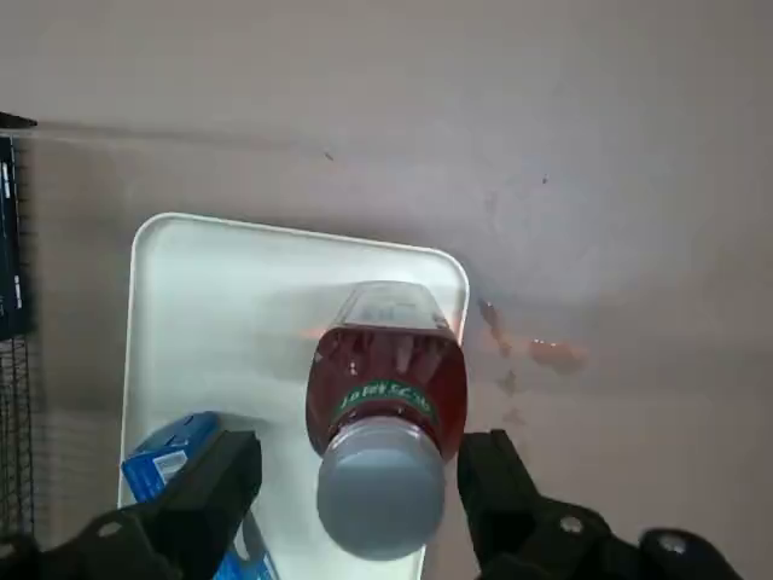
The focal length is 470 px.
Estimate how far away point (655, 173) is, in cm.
36.4
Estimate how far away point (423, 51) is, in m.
0.352
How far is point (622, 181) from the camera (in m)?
0.365
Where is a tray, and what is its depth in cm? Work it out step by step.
Pixel: (234, 301)
Opposite edges: (263, 534), (306, 232)
Size in pixels = sqrt((306 - 263)^2 + (534 - 232)^2) = 305 px
Physical size ≈ 26.7 cm
Distance = focal length * physical size / size in pixels = 470 * 26.7 / 305 = 41.1 cm
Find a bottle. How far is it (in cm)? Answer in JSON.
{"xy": [388, 375], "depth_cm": 17.9}
